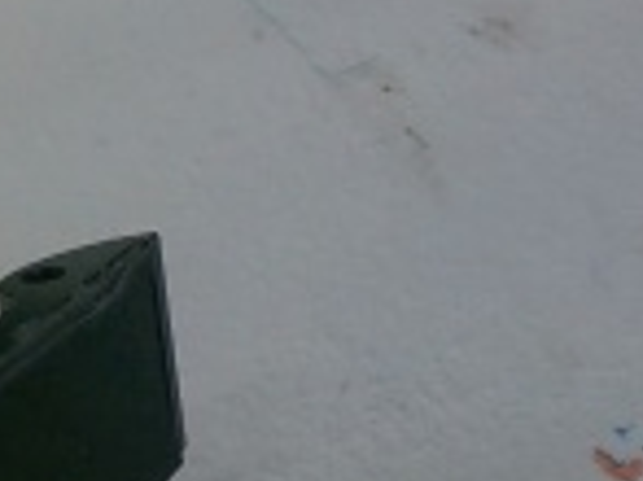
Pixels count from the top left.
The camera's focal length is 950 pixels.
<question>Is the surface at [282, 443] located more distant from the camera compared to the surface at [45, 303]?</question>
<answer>yes</answer>
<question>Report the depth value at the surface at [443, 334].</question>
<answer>About 168 millimetres.</answer>
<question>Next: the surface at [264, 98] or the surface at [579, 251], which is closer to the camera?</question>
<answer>The surface at [579, 251] is the nearer one.</answer>
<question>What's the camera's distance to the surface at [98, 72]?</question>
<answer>Approximately 211 millimetres.</answer>
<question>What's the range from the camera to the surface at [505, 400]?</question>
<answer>Roughly 159 millimetres.</answer>
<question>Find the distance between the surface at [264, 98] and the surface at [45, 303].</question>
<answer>~127 millimetres</answer>
